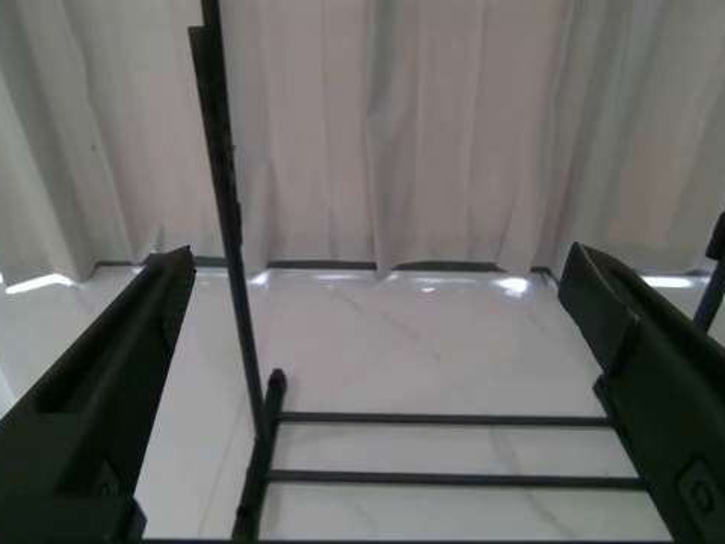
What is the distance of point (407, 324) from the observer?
130.2cm

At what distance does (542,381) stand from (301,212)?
2.665 ft

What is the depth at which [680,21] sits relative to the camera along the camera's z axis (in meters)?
1.130

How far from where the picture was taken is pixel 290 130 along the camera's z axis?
53.26 inches

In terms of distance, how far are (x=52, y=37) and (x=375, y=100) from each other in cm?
83.7

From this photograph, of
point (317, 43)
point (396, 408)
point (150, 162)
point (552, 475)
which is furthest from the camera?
point (150, 162)

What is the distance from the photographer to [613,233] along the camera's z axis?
4.741ft

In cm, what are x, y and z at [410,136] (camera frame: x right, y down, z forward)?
(13.0, -37.3, 136.0)

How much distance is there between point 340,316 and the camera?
1332 millimetres

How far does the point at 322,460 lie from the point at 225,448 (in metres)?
0.196

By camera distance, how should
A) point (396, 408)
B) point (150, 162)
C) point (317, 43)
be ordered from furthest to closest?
1. point (150, 162)
2. point (317, 43)
3. point (396, 408)

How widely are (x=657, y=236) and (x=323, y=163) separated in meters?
0.987

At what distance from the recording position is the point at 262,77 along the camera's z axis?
4.181ft

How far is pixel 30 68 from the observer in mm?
1207

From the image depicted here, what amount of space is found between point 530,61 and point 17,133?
1328 millimetres

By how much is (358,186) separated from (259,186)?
0.953 ft

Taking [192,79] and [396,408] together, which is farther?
[192,79]

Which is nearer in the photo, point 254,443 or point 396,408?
point 254,443

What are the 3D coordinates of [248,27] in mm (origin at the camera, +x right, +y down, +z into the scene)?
(-286, -611, 1206)

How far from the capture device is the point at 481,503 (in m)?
0.856

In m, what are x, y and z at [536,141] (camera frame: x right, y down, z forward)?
(0.464, -0.349, 1.326)

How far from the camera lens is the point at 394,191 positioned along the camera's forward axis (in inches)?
55.55

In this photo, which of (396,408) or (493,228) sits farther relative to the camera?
(493,228)
